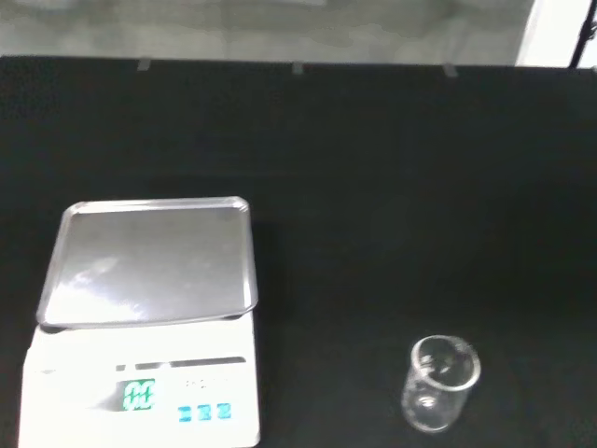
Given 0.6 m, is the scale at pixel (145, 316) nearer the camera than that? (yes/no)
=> yes
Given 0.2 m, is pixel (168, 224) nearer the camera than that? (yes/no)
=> no
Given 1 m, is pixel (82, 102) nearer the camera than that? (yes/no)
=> yes
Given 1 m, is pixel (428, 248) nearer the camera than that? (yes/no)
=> yes
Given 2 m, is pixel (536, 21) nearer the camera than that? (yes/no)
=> yes
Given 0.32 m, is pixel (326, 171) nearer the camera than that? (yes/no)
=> no
